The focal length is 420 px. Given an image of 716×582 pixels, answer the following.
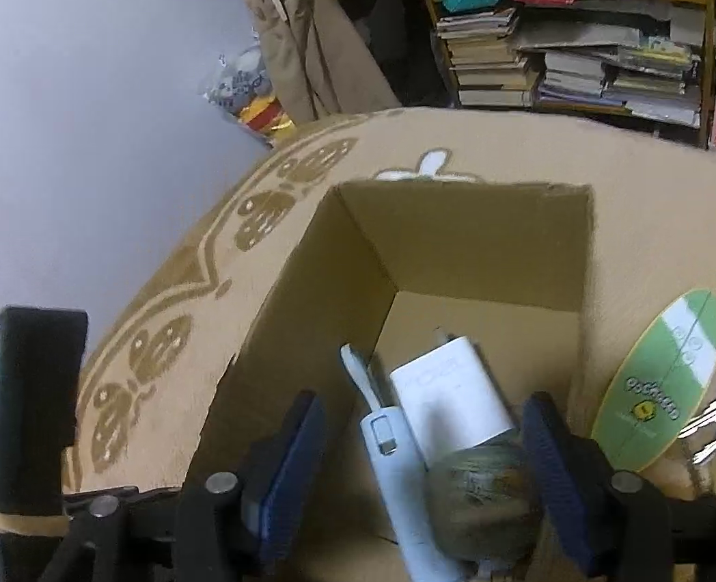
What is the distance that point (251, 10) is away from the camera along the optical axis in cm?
94.9

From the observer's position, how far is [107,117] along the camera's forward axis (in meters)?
0.966

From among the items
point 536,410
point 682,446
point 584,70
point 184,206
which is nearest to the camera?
point 536,410

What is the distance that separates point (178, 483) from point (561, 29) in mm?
1118

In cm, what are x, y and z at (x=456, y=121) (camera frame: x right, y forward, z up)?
(10.7, 44.5, 19.4)

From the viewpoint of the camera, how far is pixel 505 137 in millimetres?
392

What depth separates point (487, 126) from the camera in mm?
415

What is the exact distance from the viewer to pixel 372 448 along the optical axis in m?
0.229

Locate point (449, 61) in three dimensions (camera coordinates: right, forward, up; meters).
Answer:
(0.225, 0.983, 0.612)

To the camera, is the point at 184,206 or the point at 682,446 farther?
the point at 184,206

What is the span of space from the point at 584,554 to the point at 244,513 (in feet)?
0.209

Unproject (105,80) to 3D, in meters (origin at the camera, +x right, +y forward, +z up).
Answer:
(-0.729, 0.916, 0.572)

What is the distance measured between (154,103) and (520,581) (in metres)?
1.306

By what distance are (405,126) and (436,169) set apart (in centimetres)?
11.8

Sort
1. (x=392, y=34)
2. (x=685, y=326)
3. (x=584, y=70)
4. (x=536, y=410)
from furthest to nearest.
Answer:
(x=392, y=34)
(x=584, y=70)
(x=685, y=326)
(x=536, y=410)

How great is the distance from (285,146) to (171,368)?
0.370 metres

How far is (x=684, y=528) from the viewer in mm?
52

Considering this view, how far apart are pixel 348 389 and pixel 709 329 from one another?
0.785 ft

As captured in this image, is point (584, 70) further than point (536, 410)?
Yes

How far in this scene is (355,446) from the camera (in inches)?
10.13

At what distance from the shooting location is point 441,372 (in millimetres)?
231

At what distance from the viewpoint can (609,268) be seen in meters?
0.258

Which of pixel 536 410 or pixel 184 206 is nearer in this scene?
pixel 536 410
